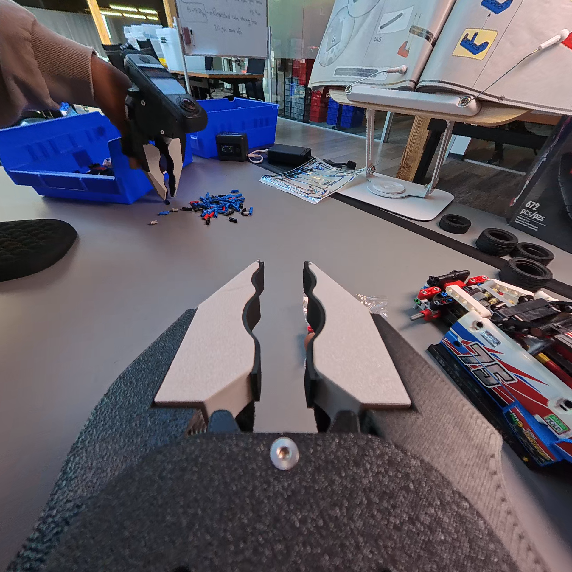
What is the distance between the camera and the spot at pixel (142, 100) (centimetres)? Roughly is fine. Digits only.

32

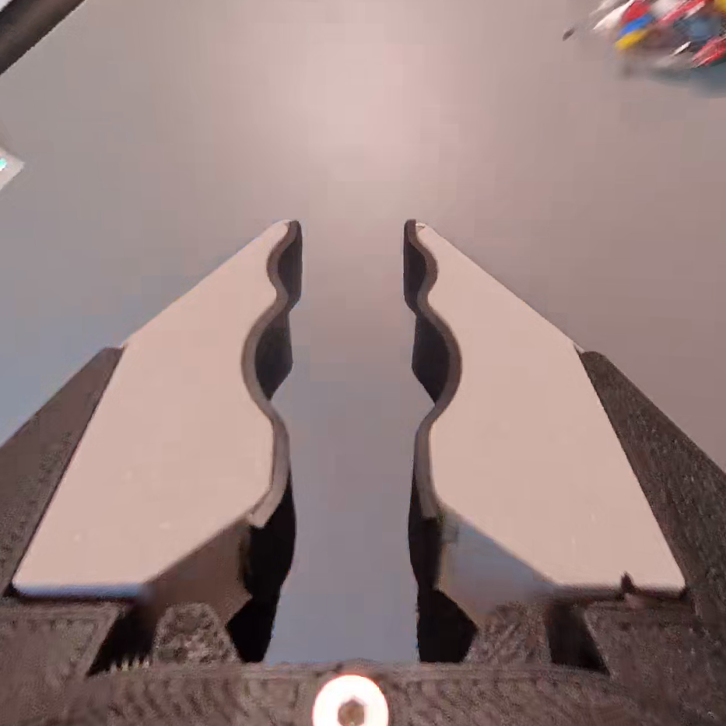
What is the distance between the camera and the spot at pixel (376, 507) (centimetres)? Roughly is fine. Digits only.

22

